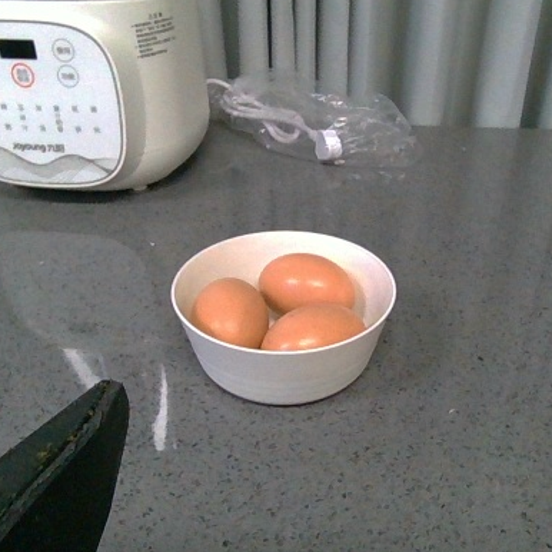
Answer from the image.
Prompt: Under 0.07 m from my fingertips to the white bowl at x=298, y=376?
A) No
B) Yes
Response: A

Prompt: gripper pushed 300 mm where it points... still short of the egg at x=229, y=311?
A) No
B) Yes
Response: A

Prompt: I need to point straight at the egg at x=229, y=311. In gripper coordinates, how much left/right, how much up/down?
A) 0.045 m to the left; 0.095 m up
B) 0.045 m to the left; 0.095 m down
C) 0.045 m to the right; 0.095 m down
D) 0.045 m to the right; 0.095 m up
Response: B

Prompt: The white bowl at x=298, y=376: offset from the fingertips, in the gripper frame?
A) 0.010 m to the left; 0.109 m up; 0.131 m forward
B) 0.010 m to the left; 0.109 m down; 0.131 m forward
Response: B

